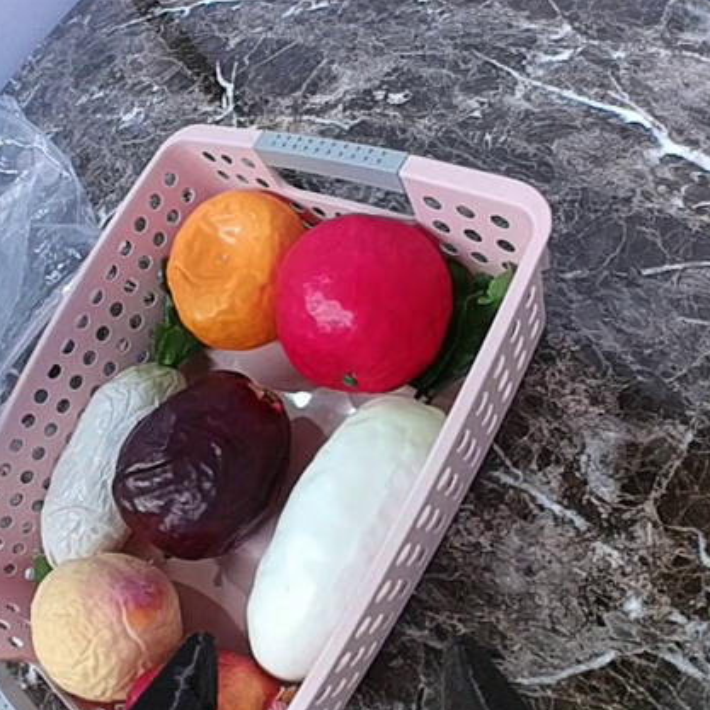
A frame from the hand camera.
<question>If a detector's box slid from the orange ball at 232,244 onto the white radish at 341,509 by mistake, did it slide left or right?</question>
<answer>Right</answer>
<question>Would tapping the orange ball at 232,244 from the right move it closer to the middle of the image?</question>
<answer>No</answer>
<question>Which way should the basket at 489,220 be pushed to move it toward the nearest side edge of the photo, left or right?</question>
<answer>Right</answer>
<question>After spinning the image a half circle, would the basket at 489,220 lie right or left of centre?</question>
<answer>Left</answer>
